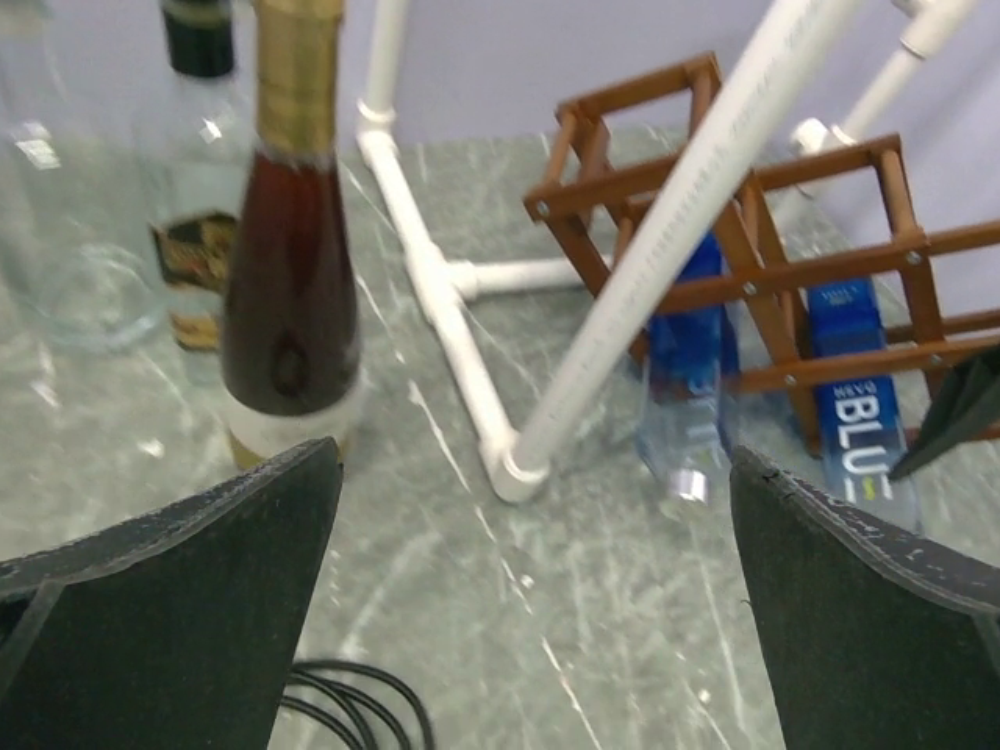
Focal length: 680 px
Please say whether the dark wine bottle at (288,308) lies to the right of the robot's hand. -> No.
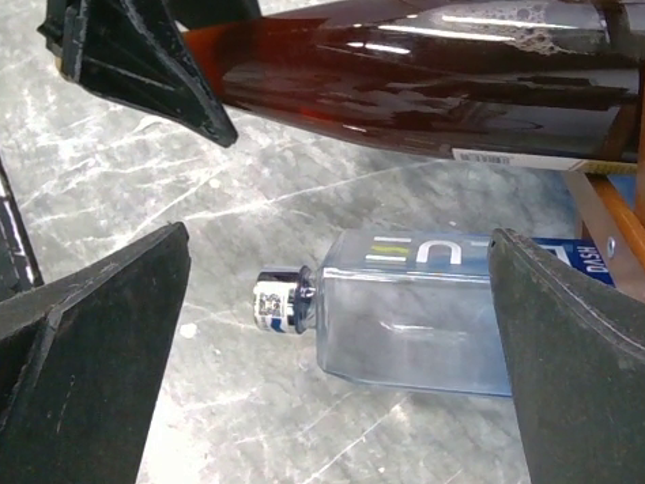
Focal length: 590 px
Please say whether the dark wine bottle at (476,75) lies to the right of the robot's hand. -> Yes.
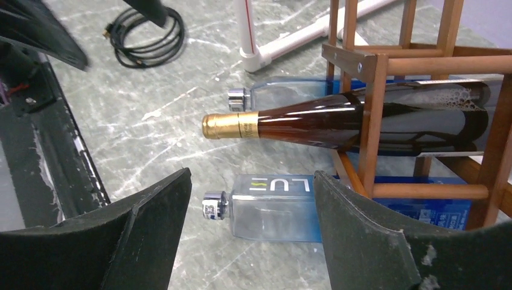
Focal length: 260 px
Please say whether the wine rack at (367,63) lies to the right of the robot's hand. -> Yes.
